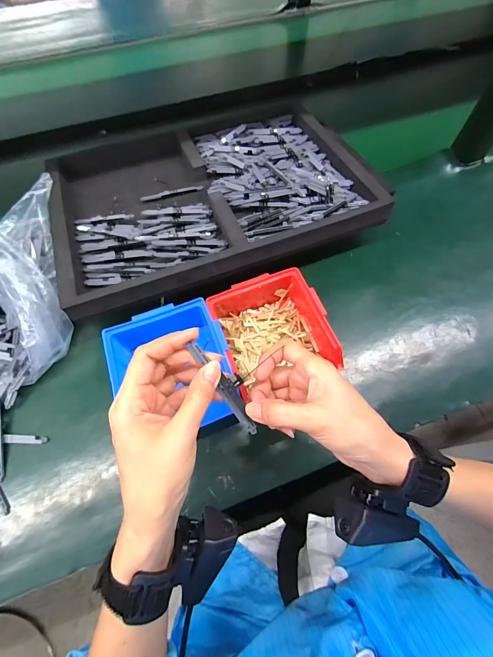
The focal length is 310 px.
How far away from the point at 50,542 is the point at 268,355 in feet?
0.985

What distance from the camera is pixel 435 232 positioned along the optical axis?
0.502 meters

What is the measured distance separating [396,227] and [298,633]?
49.9 centimetres

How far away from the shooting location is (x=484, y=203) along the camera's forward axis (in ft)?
1.696

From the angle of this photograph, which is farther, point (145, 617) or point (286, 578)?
point (286, 578)

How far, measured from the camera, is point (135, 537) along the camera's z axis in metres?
0.207

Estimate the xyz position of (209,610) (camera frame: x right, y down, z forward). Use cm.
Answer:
(-4.7, 35.2, 40.4)

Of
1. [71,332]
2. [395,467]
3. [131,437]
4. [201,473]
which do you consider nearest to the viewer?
[131,437]

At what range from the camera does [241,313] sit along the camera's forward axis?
418 millimetres

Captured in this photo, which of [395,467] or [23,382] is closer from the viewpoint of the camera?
[395,467]

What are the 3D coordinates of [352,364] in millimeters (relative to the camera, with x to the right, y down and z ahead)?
(136, 45, 404)

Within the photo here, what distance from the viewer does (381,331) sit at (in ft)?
1.390

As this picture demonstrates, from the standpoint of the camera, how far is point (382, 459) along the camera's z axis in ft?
0.750

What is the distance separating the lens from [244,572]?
41.8 cm

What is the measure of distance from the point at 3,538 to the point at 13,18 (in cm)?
125.7

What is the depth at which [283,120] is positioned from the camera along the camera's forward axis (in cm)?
53.4

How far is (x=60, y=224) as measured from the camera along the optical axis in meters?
0.405

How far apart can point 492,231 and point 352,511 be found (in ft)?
1.674

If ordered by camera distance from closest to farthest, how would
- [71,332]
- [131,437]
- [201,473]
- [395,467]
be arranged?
[131,437], [395,467], [201,473], [71,332]

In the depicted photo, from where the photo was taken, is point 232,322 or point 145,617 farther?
point 232,322

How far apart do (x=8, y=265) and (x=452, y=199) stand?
0.646 m

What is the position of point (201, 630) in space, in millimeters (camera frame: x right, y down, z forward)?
(-56, 370, 396)

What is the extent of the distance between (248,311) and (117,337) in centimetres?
16.5
